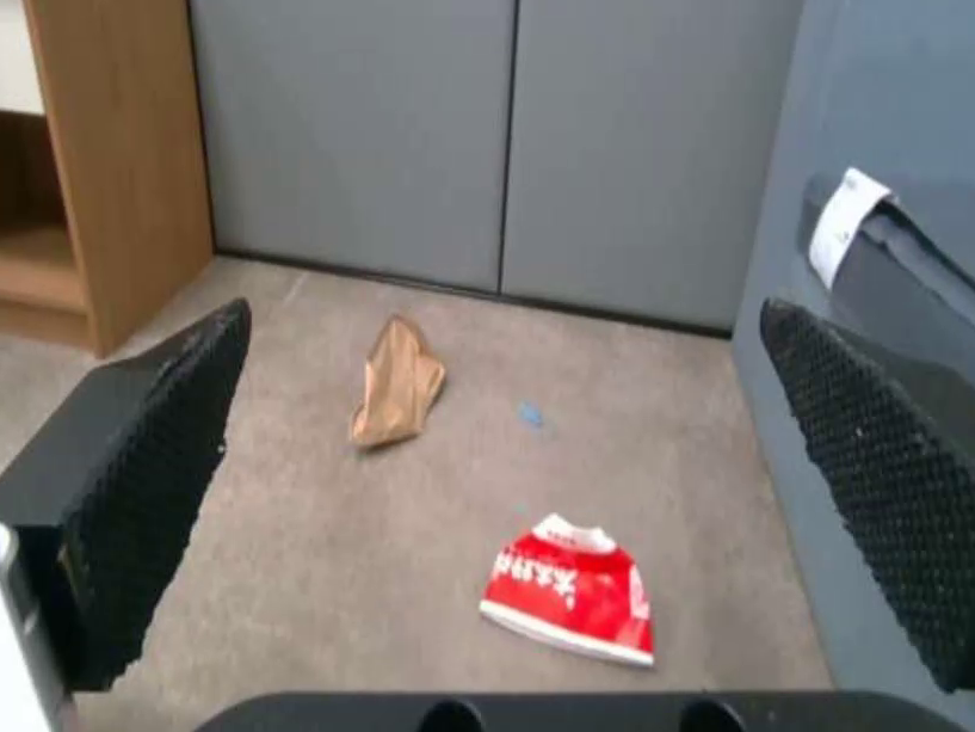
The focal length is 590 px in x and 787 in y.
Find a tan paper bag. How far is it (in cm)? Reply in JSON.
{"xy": [395, 395], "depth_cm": 83.2}
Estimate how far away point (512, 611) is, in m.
0.588
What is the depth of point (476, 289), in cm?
111.9
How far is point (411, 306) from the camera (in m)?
1.077
